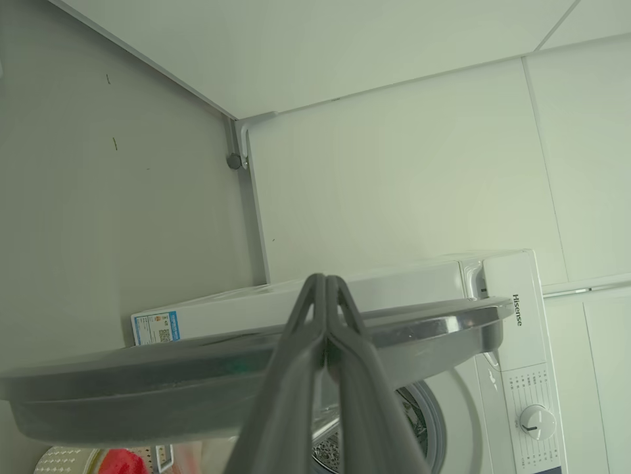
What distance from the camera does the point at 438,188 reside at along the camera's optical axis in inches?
40.25

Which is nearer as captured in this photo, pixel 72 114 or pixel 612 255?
pixel 72 114

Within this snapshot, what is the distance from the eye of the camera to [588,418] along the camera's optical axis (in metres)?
0.892

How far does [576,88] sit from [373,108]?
0.605m

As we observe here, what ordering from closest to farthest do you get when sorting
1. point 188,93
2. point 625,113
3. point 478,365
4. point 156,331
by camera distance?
point 478,365, point 156,331, point 625,113, point 188,93

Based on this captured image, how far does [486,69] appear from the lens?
98.0 cm

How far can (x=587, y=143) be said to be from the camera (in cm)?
89.0

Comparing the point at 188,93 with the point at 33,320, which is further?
the point at 188,93

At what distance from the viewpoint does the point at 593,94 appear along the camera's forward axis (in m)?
0.883

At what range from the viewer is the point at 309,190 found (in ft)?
3.842

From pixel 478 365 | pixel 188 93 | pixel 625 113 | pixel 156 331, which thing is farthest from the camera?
pixel 188 93

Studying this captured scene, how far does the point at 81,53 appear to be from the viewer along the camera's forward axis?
0.723m

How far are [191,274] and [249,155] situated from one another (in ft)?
1.756

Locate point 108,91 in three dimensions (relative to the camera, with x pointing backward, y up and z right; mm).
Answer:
(-785, 351, -498)

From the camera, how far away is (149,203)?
0.847m

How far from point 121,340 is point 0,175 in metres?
0.358

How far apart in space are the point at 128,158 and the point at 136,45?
0.277 m

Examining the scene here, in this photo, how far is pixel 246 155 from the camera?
4.233ft

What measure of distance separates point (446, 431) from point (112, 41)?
1138 millimetres

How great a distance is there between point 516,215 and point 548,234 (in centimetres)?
10.3

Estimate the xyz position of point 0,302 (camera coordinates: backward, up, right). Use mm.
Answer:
(-479, -96, -460)

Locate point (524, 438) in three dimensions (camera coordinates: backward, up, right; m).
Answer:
(-0.466, -0.300, 0.310)

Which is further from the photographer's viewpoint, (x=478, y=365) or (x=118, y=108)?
(x=118, y=108)
